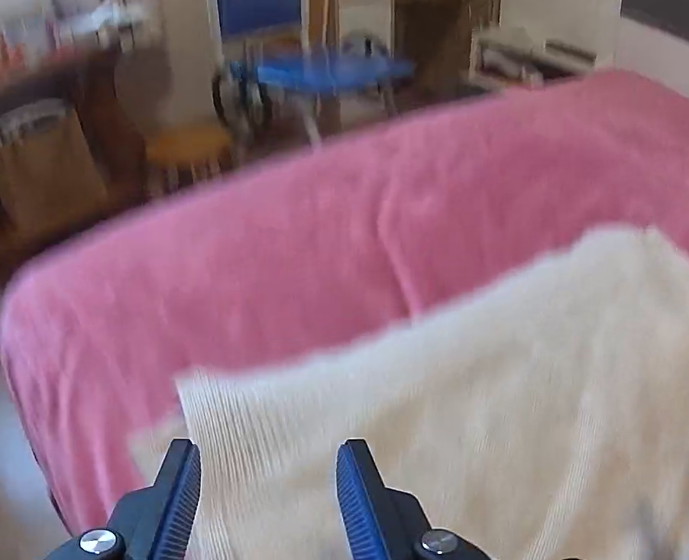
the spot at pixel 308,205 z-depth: 390 mm
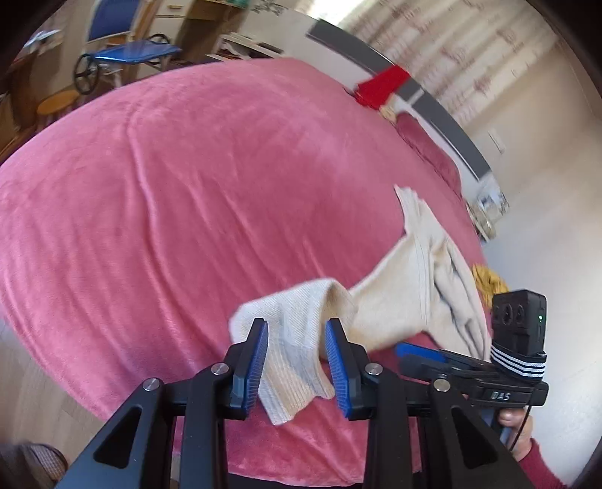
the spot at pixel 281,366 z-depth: 212 mm
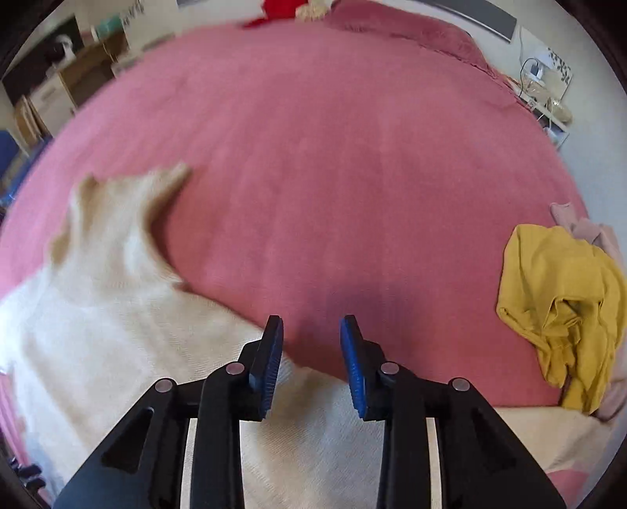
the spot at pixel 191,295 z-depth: 223 mm
